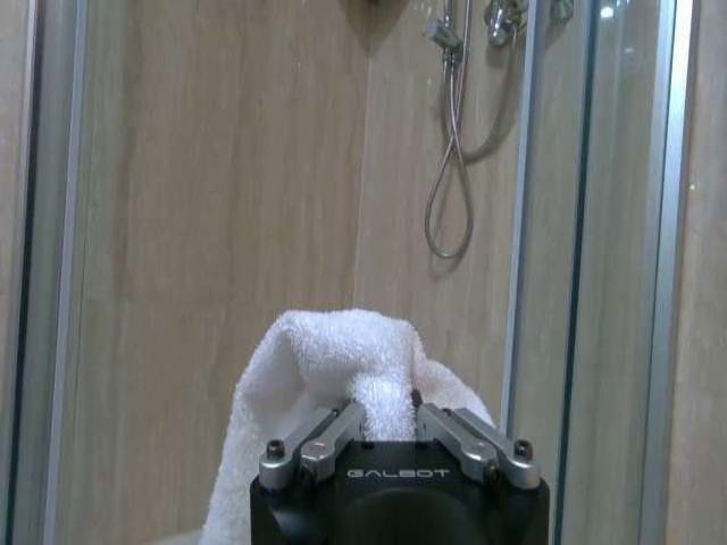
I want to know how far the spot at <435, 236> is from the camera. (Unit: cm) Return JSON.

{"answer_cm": 100.5}

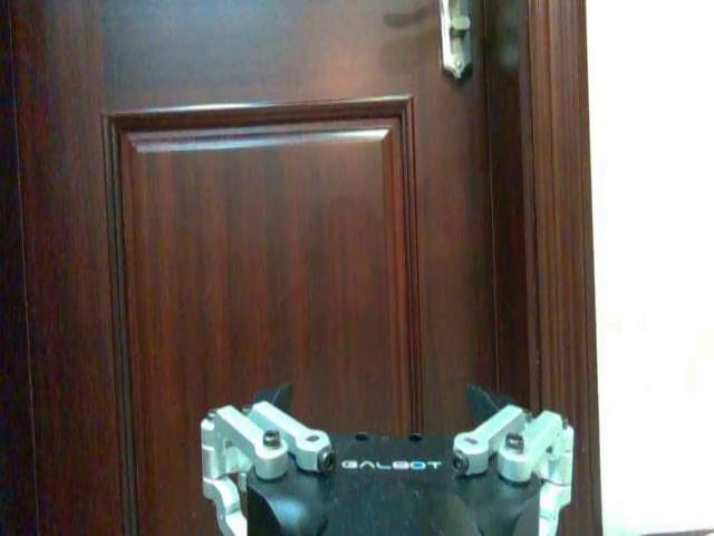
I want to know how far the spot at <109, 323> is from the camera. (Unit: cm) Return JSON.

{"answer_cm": 51.1}

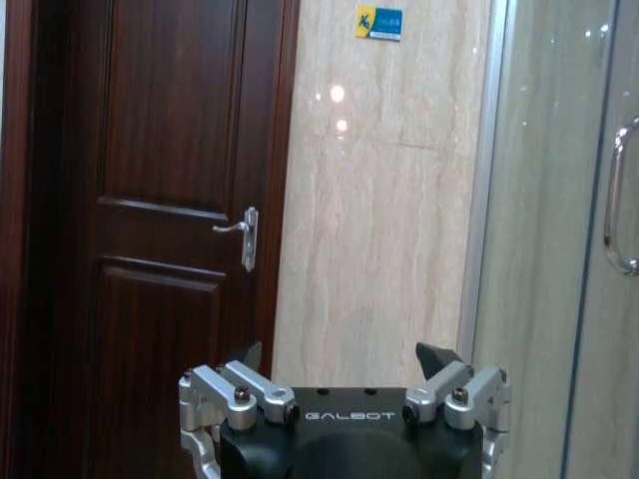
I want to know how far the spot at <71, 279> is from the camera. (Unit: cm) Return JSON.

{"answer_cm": 105.0}

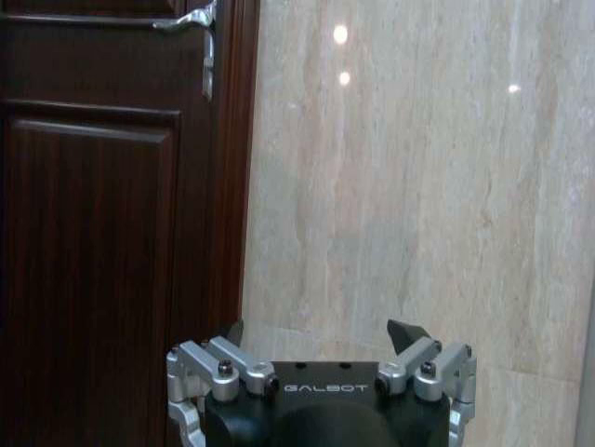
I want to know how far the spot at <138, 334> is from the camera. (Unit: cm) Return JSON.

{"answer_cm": 64.3}

